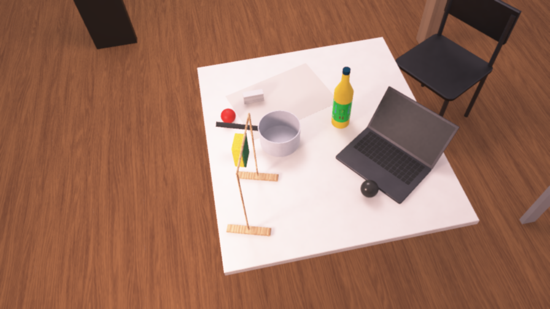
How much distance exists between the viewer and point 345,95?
1668 millimetres

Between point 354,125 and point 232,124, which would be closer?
point 232,124

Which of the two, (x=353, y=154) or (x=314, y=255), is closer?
(x=314, y=255)

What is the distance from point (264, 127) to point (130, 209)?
4.236ft

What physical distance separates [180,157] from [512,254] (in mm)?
2066

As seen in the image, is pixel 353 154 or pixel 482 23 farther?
pixel 482 23

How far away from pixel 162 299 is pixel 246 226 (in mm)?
1056

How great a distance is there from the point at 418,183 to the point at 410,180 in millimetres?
31

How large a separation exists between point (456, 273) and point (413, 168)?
0.999 meters

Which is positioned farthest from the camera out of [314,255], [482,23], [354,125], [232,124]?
[482,23]

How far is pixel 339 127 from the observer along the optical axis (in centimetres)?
181.7

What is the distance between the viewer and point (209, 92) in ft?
6.500

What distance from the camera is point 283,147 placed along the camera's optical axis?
1.699 metres

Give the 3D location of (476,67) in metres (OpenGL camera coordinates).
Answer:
(1.209, 0.521, -2.606)

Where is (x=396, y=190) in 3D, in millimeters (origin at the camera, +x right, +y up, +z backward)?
(456, -137, -1624)

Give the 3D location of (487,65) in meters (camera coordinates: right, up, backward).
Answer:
(1.277, 0.536, -2.609)

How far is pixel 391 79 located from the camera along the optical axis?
6.490 feet

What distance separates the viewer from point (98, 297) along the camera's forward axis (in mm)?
2358

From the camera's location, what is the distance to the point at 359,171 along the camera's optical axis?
5.514 feet

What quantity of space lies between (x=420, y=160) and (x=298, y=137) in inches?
19.08

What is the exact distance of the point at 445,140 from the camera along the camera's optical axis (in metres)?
1.624

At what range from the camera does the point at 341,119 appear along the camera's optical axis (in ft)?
5.822

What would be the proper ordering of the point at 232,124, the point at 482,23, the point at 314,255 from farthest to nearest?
1. the point at 482,23
2. the point at 232,124
3. the point at 314,255
